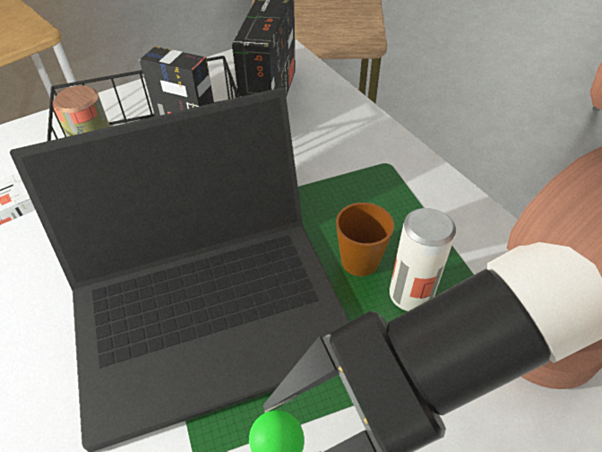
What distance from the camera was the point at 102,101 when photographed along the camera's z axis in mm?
919

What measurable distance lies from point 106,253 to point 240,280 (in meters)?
0.171

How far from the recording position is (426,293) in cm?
58.3

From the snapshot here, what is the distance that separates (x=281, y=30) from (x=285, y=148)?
0.278 metres

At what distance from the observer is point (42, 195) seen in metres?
0.557

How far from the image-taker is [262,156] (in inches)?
24.54

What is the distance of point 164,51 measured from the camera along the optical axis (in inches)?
26.55

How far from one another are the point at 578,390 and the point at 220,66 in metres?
0.800

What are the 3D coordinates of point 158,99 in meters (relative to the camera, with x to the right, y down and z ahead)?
(-0.204, -0.180, 0.703)

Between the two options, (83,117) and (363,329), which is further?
(83,117)

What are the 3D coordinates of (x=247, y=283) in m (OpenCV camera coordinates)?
(-0.068, 0.073, 0.630)

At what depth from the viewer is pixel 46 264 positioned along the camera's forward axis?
0.669m

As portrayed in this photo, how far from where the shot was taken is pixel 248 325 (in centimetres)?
59.1

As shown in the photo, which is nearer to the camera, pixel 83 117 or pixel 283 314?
pixel 283 314

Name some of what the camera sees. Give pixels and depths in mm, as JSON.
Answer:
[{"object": "ball", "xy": [277, 433], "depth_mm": 325}, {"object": "box", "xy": [265, 47], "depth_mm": 735}, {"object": "cup", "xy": [365, 230], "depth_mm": 659}]

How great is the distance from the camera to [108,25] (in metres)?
2.591

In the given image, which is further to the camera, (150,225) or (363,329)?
(150,225)

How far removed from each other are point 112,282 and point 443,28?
7.625ft
